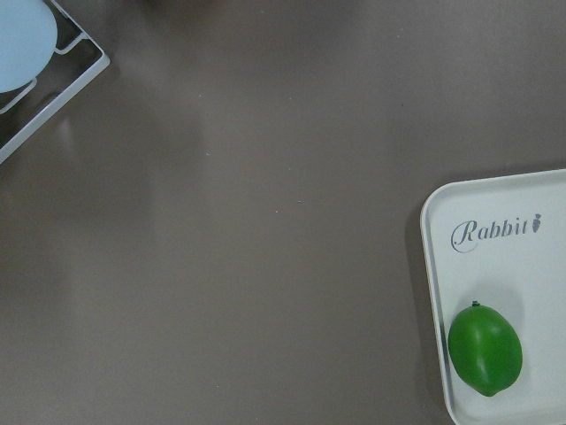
(1) What distance is the spot at pixel (x=411, y=189) from the camera at in millimetres? No need to be exact.
Solution: 372 mm
(2) The spot at pixel (x=340, y=352) is how far from the spot at pixel (x=411, y=189) in millimetres? No need to be exact.
Solution: 158 mm
(3) Find the depth of the spot at pixel (x=367, y=369). [millimetres] No need to be exact.
Solution: 361 mm
(4) How far is the spot at pixel (x=460, y=346) to the spot at pixel (x=500, y=135) in millimetres? No need to be exact.
Solution: 195 mm
(5) How far does the camera sit from the spot at pixel (x=500, y=135) in millimetres? No need to be exact.
Solution: 381 mm
(6) Please report the distance between the lens and the spot at pixel (x=340, y=352). [millimetres] No need to be exact.
Solution: 360 mm
(7) How far away does the spot at pixel (x=415, y=82) sit from the point where this was shot in millimetres? No need to be exact.
Solution: 379 mm
